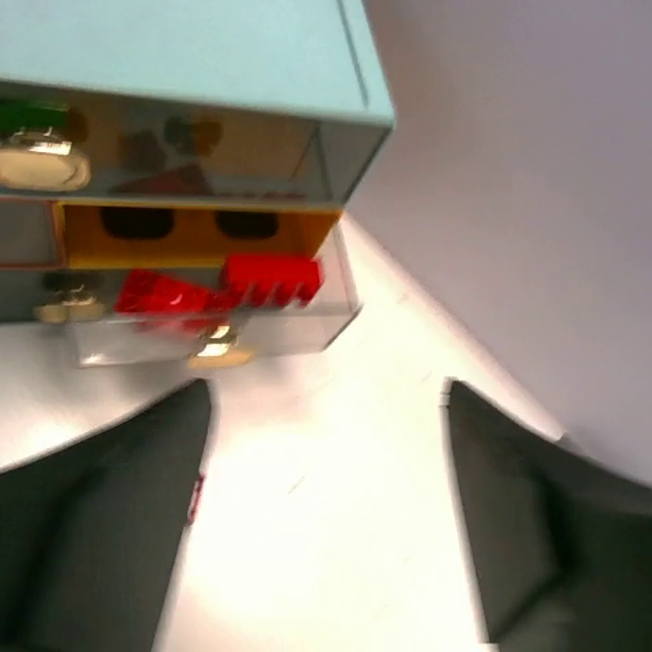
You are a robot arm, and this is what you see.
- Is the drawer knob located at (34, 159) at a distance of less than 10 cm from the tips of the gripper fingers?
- nope
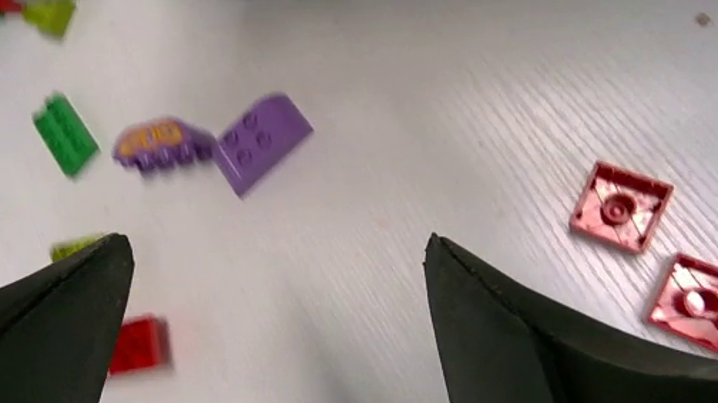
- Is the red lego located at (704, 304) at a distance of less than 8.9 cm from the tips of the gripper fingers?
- nope
